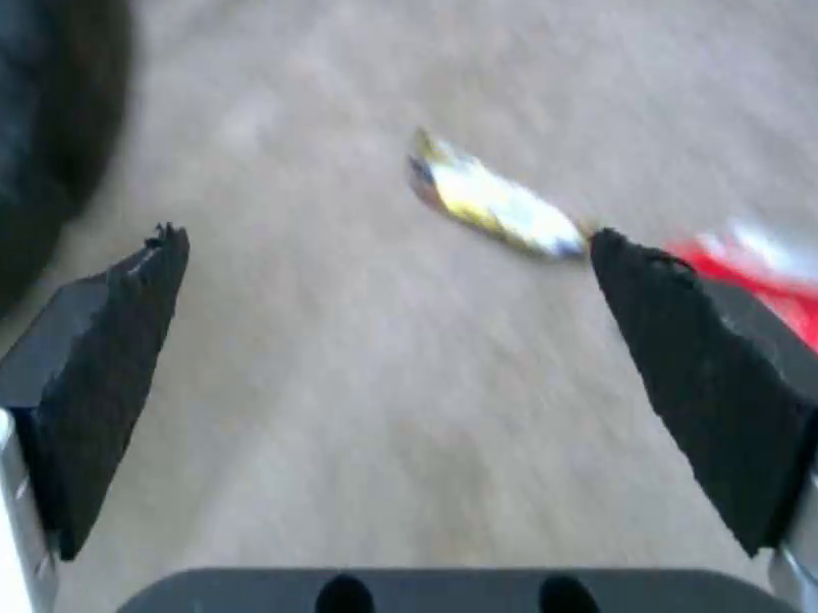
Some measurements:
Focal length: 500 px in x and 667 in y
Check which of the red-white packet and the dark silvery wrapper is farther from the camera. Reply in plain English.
The dark silvery wrapper is further away.
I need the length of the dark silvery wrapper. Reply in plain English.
Best guess, 196mm.
